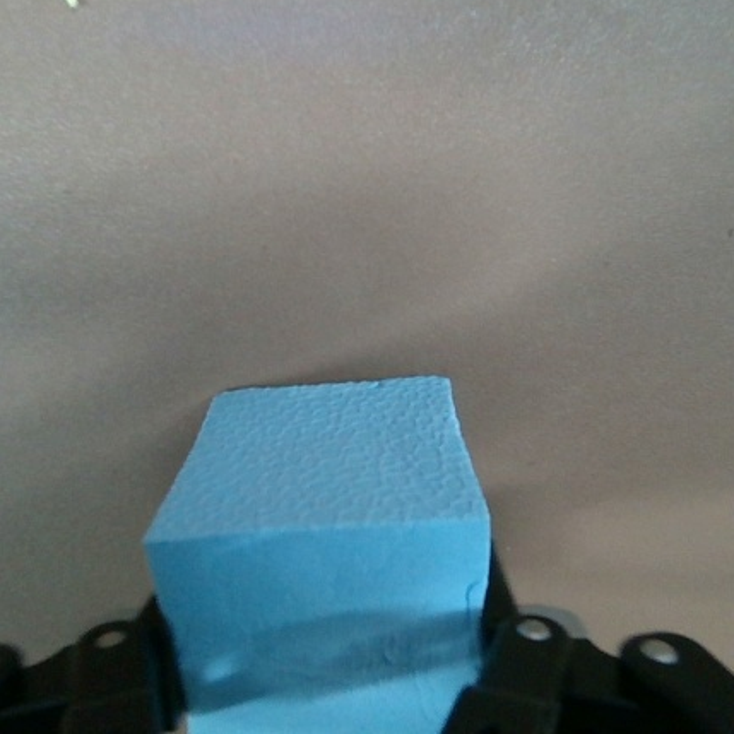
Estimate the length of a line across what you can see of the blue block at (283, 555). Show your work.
True span ≈ 5.9 cm
Edge pixels: (147, 555), (488, 555)
Span in the image = 488 - 147 = 341 px
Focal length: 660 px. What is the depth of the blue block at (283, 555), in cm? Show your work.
Depth = focal length * true span / span in the image = 660 * 5.9 / 341 = 11.4 cm
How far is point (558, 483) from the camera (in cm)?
17.8
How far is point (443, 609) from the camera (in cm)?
11.9
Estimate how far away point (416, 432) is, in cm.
14.1
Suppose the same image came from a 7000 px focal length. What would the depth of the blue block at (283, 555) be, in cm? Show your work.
Depth = focal length * true span / span in the image = 7000 * 5.9 / 341 = 121.1 cm
